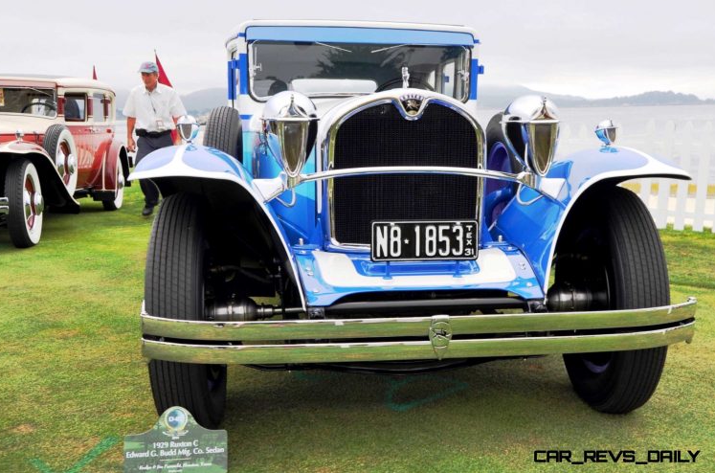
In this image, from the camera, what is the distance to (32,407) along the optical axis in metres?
2.87

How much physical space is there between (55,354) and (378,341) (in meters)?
2.02

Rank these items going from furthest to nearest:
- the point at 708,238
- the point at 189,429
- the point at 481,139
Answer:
the point at 708,238 > the point at 481,139 > the point at 189,429

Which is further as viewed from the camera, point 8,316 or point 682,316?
point 8,316

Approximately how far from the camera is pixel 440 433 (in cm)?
266

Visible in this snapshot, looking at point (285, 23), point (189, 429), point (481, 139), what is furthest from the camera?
point (285, 23)

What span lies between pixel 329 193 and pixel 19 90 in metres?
6.32

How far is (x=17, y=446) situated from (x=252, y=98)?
7.43 ft

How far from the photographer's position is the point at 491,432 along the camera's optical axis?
2.68 meters

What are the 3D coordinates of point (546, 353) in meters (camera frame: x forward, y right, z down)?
(2.39, 0.67, 0.42)

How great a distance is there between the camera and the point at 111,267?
5.61m

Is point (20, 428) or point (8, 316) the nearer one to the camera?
point (20, 428)

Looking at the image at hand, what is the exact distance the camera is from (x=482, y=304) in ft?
8.51

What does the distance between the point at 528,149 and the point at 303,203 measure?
39.0 inches

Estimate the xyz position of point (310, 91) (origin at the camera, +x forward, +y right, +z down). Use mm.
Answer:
(4038, -280, -866)

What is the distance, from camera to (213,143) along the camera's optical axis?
3691mm

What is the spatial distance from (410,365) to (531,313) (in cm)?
53

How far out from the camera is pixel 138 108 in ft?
24.8

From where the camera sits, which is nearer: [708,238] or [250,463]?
[250,463]

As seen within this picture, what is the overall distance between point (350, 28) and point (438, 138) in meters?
1.52

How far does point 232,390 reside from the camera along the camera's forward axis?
3.12 meters

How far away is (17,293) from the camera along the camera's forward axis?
473 centimetres

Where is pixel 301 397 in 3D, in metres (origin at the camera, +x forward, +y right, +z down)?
(3.02, -0.25, 0.72)
